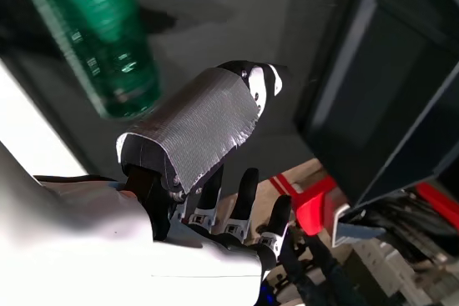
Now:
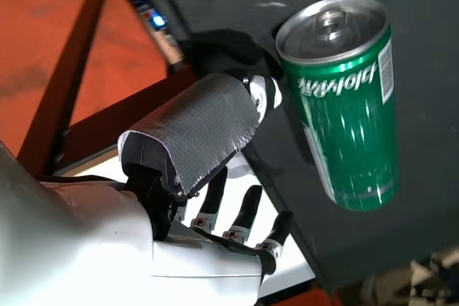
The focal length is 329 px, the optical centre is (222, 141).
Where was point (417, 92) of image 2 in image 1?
[184, 14]
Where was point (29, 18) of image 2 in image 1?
out of view
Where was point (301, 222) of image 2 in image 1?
[90, 148]
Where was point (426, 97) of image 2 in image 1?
[193, 21]
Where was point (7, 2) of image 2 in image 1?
out of view
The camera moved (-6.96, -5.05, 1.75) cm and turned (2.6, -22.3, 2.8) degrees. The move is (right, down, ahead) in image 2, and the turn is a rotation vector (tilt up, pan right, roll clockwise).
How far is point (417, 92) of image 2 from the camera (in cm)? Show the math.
Match in image 1: (184, 14)
Lens distortion: small
Corrected for the turn = (184, 14) rotated by (-2.6, 22.3, -2.8) degrees = (308, 27)
Parallax in x = 308 − 417 = -109 px
Pixels from centre = 308 − 222 = 86 px
Depth = (focal length × move right − pixels from centre × move ahead) / parallax = (329 × (-6.96) − 86 × 1.75) / (-109) = (-2289.84 − 150.5) / (-109) = -2440.34 / (-109) = 22.4 cm
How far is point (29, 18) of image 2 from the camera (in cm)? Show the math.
Match in image 1: out of view, so can't triangulate
Estimated depth ≈ 111.3 cm
